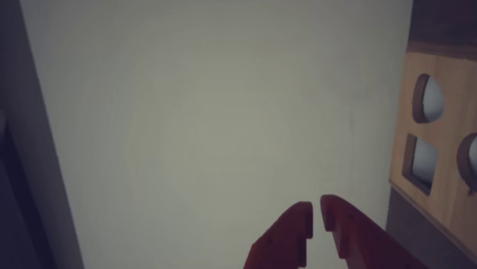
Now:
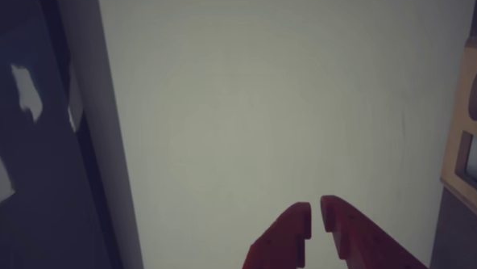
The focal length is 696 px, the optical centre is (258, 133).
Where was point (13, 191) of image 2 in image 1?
out of view
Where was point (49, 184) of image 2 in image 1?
out of view
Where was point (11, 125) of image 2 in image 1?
out of view
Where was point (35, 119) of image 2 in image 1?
out of view
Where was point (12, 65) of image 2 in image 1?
out of view
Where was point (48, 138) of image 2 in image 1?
out of view
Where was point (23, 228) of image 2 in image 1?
out of view
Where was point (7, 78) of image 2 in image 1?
out of view
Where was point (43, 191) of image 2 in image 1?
out of view
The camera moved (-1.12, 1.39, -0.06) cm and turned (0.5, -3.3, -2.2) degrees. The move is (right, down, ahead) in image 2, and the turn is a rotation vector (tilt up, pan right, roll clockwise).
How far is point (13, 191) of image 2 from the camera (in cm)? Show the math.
Same point in image 1: out of view, so can't triangulate
Depth: about 68.6 cm
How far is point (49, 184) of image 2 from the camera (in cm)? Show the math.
Same point in image 1: out of view, so can't triangulate
Depth: about 68.1 cm
